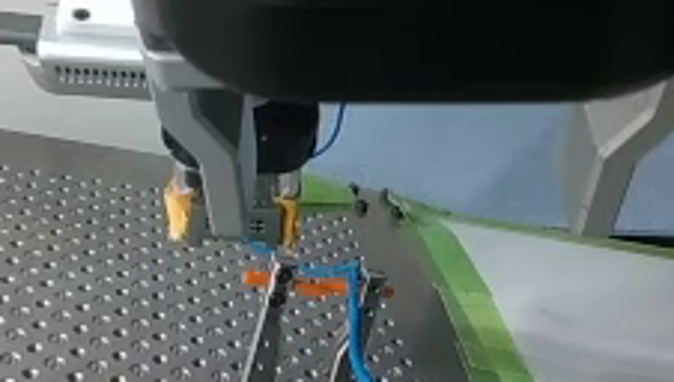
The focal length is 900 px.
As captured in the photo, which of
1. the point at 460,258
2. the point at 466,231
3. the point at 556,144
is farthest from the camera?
the point at 556,144

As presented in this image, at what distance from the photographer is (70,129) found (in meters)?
1.15

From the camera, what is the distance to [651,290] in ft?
2.38

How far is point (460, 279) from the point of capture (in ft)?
2.09

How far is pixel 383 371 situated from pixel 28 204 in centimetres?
24.9

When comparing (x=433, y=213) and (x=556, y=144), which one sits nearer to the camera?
(x=433, y=213)

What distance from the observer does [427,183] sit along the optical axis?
31.46 inches

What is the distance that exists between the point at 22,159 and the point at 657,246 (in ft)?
1.83

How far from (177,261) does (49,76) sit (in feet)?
0.87

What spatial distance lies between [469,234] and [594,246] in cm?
12.9

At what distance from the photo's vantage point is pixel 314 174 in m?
0.74

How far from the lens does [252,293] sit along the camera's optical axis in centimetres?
54.5

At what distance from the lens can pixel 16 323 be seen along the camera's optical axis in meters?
0.46

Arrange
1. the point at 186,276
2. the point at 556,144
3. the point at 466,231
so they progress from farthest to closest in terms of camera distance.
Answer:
the point at 556,144 → the point at 466,231 → the point at 186,276

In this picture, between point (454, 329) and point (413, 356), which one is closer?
point (413, 356)

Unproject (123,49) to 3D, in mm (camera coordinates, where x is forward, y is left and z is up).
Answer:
(305, 72, 48)

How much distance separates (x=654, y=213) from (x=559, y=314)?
0.26 metres

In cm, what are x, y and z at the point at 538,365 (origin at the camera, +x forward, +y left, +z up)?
(56.1, -12.4, -10.8)

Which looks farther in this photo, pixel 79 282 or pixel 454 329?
pixel 454 329

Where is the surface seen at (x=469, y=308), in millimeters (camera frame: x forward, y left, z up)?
(598, -87, -78)

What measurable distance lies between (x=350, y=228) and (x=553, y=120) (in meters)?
0.36

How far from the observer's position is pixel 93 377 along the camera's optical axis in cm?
43.5

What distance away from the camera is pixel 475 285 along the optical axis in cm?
63.6
